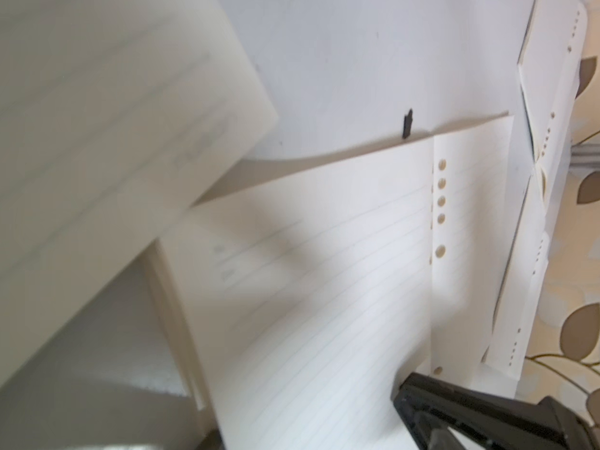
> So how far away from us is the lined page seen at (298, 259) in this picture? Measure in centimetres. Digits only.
11
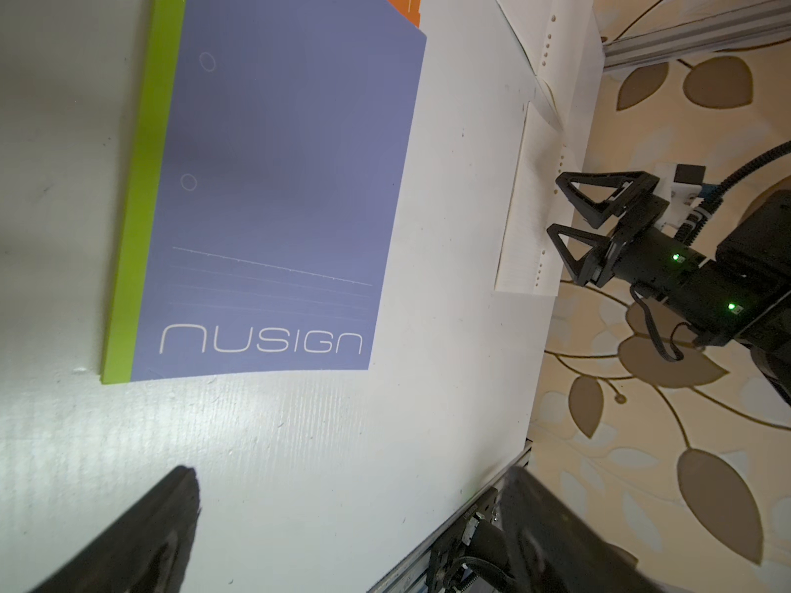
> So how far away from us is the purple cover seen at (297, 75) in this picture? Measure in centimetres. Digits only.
17
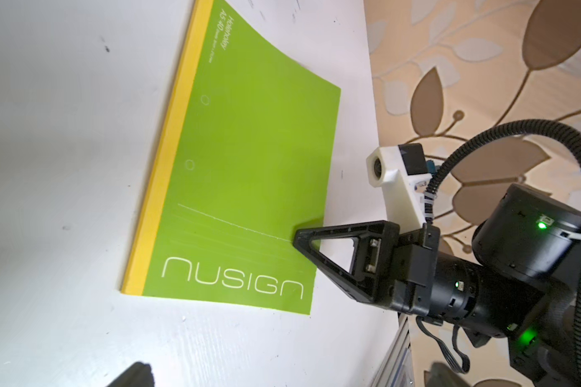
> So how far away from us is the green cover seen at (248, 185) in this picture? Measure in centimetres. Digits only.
24
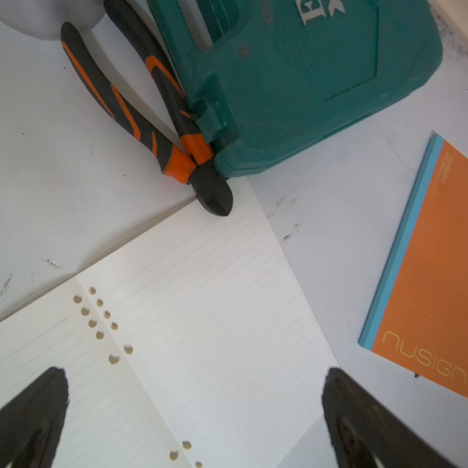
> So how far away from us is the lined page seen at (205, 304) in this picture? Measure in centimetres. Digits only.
21
